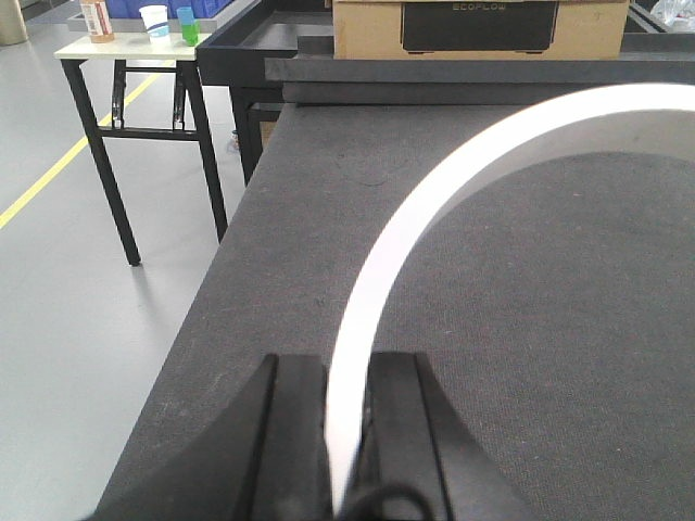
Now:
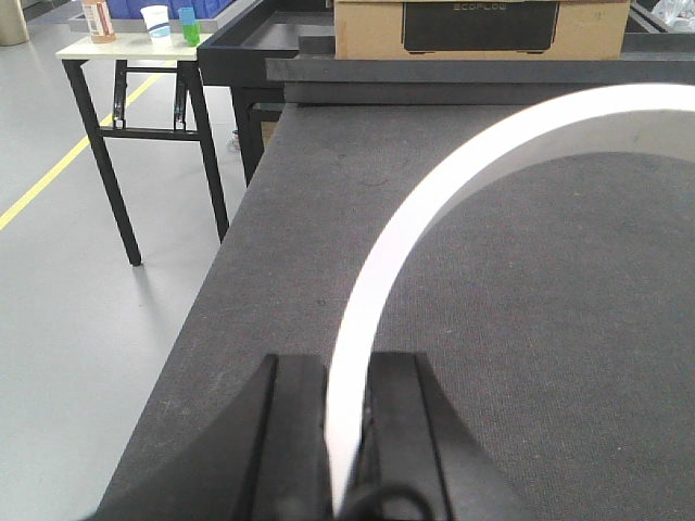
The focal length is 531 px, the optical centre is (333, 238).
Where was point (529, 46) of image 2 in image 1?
[528, 46]
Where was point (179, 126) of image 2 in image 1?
[178, 126]
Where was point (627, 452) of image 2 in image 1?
[626, 453]
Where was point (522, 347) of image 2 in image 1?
[521, 348]
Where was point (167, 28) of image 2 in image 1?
[166, 28]
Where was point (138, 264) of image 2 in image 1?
[137, 264]
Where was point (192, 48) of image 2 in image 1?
[191, 48]
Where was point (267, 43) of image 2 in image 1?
[266, 43]
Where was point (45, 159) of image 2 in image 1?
[43, 158]
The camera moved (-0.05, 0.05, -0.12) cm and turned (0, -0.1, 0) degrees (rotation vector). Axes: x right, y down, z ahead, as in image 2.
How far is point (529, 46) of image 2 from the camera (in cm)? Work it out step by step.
In image 1: (528, 46)
Lens distortion: small
With the camera's turn undone = (528, 46) rotated by (0, 0.1, 0) degrees = (529, 46)
Parallax in x = 529 - 529 = 0 px, too small to triangulate
Depth by eye ≈ 91.5 cm
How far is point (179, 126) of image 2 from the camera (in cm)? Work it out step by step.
In image 1: (178, 126)
Lens distortion: small
With the camera's turn undone = (178, 126) rotated by (0, 0.1, 0) degrees = (179, 126)
Parallax in x = 179 - 179 = 0 px, too small to triangulate
Depth by eye ≈ 166.9 cm
